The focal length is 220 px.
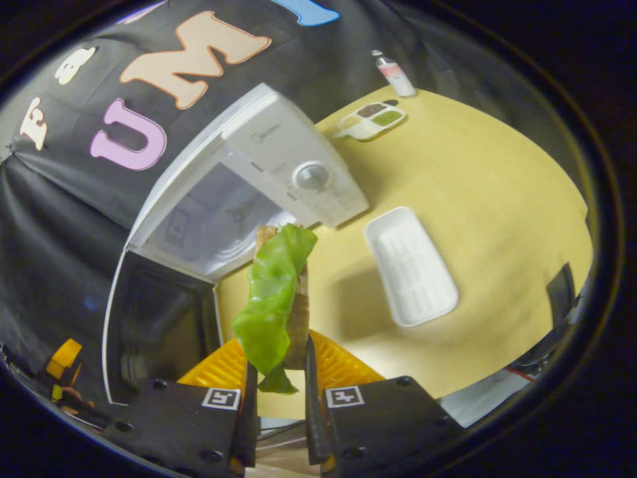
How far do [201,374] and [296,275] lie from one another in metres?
0.08

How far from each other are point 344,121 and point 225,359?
1.925 feet

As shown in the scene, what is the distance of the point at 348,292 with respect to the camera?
0.29 metres

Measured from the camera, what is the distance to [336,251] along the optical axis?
339 mm

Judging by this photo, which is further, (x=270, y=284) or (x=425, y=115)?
(x=425, y=115)

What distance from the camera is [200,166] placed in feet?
0.75

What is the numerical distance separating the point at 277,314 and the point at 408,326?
0.19 metres

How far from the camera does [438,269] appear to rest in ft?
0.74

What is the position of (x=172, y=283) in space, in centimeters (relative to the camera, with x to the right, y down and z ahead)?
(-29.3, 10.4, 35.1)

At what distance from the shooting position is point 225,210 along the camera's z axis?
0.47m

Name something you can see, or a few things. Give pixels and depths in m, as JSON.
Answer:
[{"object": "sandwich", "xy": [277, 291], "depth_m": 0.099}, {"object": "open microwave", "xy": [251, 172], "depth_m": 0.262}]

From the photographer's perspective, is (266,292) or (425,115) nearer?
(266,292)

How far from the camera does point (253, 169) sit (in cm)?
25.8

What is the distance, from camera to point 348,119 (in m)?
0.47

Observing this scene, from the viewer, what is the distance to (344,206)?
1.020 ft

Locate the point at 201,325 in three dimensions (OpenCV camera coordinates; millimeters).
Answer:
(-228, 201, 347)

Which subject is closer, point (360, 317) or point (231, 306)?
point (360, 317)

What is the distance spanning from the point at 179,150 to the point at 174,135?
0.214ft
